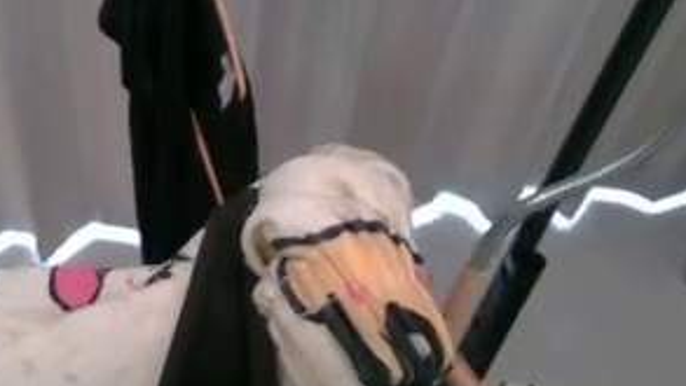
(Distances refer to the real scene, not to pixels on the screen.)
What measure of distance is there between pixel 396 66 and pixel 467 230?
48.8 cm

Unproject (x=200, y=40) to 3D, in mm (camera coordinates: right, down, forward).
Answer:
(-89, -94, 468)

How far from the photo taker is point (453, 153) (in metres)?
1.71

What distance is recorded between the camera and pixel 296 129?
1.51m

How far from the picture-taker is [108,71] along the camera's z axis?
49.88 inches

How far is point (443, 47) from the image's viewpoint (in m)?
1.43

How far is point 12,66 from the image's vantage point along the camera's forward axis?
119.0cm

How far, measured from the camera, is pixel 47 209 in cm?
146.4

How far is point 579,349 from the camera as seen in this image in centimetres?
161.5

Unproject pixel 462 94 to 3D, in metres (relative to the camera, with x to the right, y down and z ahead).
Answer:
(0.223, -0.189, 1.548)

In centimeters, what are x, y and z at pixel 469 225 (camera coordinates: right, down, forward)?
(27.7, 7.6, 178.9)

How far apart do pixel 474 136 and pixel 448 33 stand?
316 mm

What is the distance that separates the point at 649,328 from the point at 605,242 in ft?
0.67

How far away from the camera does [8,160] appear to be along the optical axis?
4.364 feet

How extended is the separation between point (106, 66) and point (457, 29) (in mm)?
615

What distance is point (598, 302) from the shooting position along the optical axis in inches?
66.94
